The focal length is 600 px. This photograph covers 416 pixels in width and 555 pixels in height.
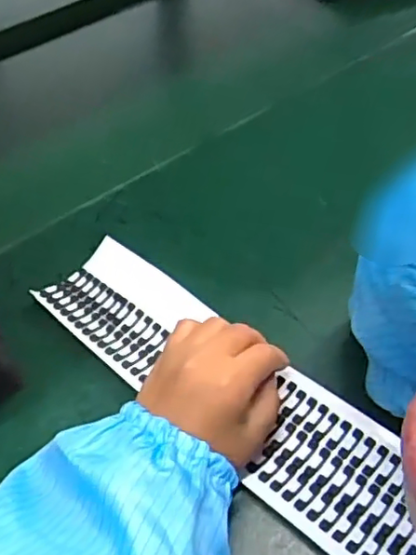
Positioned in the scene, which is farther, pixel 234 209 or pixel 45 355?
pixel 234 209

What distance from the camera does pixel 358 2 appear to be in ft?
2.358

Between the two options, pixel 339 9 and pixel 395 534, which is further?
pixel 339 9

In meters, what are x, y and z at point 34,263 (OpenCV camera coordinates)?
(-0.132, -0.010, 0.458)

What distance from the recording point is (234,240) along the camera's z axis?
457 millimetres

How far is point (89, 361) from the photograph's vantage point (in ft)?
1.246

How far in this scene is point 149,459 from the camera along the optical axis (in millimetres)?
276

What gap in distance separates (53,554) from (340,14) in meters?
0.665

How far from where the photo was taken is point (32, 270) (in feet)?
1.489

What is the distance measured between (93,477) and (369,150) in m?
0.414

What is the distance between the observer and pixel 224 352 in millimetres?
324

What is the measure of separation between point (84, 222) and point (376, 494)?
29.2cm

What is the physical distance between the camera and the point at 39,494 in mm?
285

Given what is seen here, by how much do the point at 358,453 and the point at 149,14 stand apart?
59.9 centimetres

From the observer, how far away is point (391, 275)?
253mm

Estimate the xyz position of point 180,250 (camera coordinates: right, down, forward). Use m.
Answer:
(-0.021, -0.020, 0.447)

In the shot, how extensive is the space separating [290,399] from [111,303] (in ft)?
0.463

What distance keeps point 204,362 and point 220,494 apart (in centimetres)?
6.5

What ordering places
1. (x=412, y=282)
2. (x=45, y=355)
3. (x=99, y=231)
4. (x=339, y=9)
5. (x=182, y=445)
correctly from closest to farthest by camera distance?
(x=412, y=282) < (x=182, y=445) < (x=45, y=355) < (x=99, y=231) < (x=339, y=9)

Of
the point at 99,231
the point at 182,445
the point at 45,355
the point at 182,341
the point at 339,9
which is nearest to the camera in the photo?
the point at 182,445

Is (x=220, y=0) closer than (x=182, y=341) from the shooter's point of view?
No

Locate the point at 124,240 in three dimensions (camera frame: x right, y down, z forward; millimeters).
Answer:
(-62, -27, 450)

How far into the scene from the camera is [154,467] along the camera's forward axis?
0.888ft
